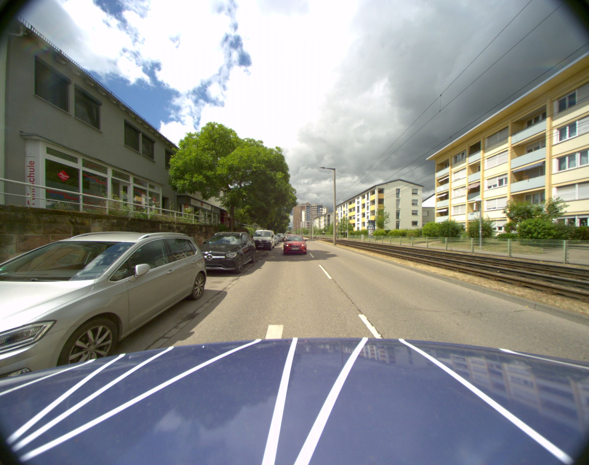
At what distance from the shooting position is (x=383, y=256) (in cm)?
1456

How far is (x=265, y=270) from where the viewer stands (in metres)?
9.43

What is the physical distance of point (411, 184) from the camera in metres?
52.4

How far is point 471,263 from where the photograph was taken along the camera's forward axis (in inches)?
453

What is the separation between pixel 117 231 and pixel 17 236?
2006 mm

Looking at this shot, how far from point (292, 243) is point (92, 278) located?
11571 mm

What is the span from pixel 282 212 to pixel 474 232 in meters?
29.7

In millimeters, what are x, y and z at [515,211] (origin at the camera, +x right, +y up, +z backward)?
(18343, 1982, -17237)

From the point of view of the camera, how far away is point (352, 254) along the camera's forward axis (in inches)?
574

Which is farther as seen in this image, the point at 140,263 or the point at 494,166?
the point at 494,166

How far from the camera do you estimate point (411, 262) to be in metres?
12.0

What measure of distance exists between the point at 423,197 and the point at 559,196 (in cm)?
3606

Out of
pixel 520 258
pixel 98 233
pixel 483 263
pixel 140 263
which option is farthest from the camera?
pixel 520 258

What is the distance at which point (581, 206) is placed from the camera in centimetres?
1681

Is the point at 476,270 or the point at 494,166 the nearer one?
the point at 476,270

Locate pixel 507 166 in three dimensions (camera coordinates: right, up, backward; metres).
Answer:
(23.89, 7.67, -23.28)

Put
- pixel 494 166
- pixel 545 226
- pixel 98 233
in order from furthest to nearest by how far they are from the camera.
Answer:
1. pixel 494 166
2. pixel 545 226
3. pixel 98 233

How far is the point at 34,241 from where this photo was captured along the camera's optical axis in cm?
385

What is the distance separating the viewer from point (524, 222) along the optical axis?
16268mm

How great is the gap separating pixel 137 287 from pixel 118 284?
0.24 m

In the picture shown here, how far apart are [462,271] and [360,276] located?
14.5 ft

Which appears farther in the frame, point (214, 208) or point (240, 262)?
point (214, 208)

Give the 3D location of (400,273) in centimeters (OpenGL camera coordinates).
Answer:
(401, -148, -791)
